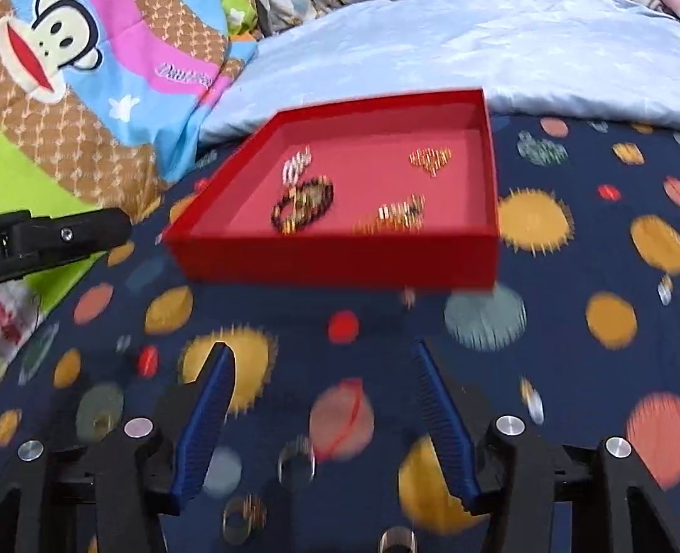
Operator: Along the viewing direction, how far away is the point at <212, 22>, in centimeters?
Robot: 67.1 centimeters.
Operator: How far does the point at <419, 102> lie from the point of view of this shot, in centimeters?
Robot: 37.8 centimeters.
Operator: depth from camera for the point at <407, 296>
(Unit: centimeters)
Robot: 24.3 centimeters.
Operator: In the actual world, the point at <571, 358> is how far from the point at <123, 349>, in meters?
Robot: 0.308 meters.
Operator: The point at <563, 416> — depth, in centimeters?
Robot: 16.2 centimeters.
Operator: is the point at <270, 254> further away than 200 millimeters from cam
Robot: Yes.
